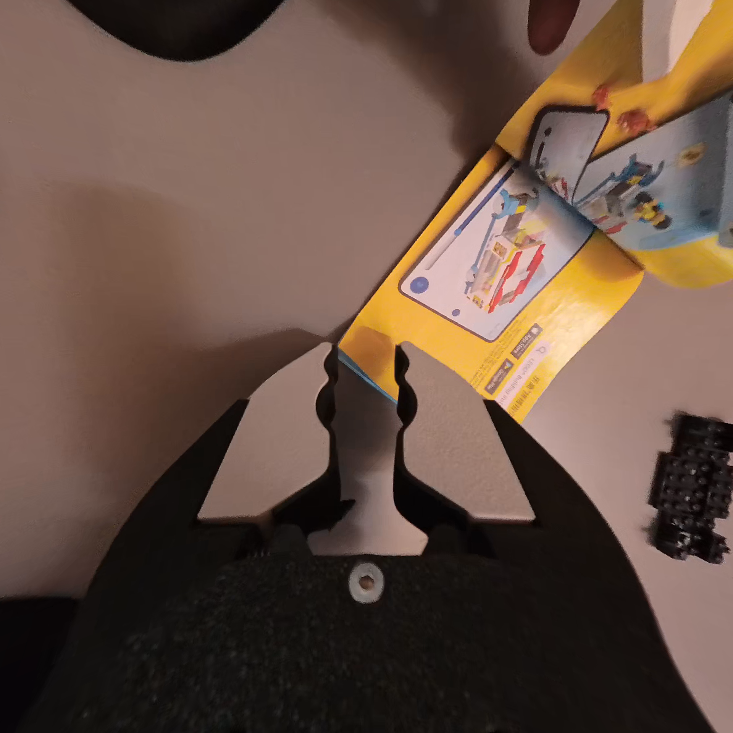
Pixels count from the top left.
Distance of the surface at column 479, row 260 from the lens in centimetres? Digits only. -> 15.6
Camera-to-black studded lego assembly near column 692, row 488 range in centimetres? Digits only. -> 18.0
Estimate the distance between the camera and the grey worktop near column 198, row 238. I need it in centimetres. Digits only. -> 14.1
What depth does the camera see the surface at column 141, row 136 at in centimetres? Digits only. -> 13.6
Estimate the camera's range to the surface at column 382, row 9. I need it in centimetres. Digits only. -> 14.7
